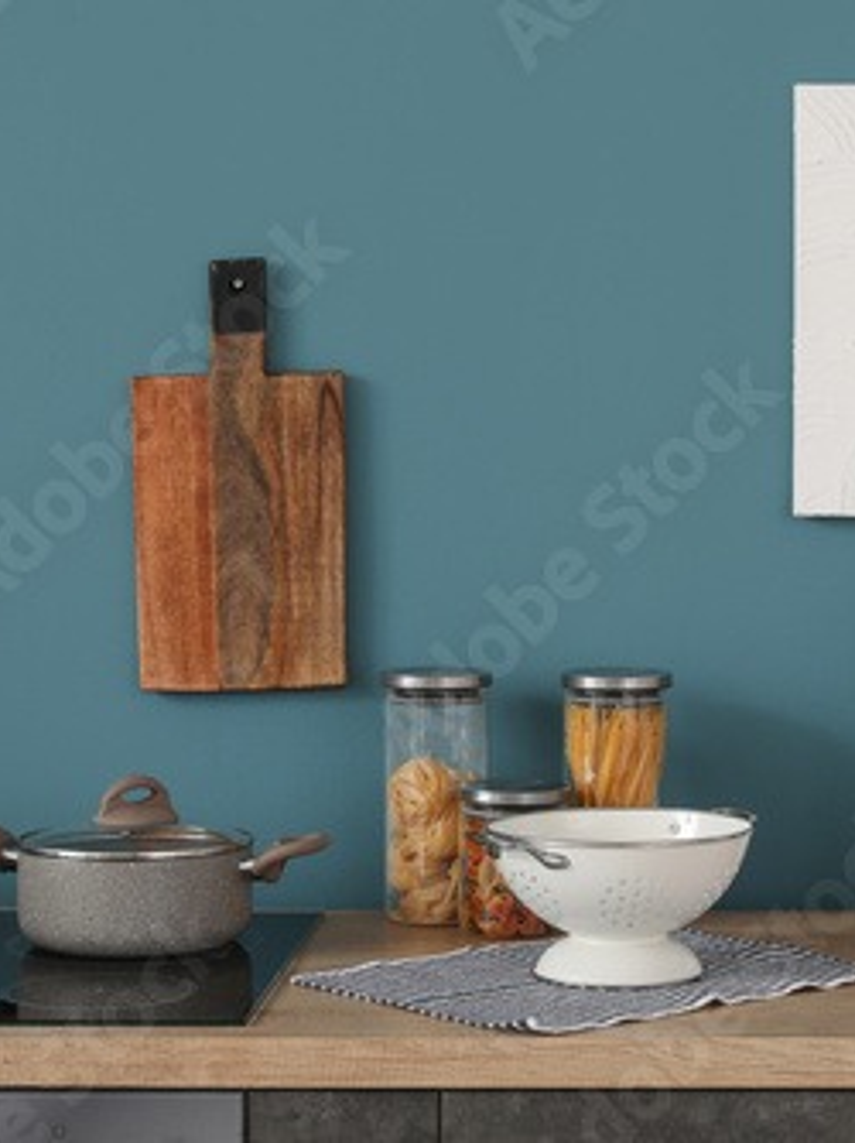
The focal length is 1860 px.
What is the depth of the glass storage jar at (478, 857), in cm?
175.3
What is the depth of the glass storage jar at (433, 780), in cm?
184.4
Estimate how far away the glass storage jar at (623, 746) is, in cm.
181.9
